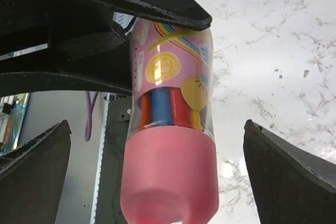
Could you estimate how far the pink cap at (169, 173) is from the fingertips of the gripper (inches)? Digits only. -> 1.0
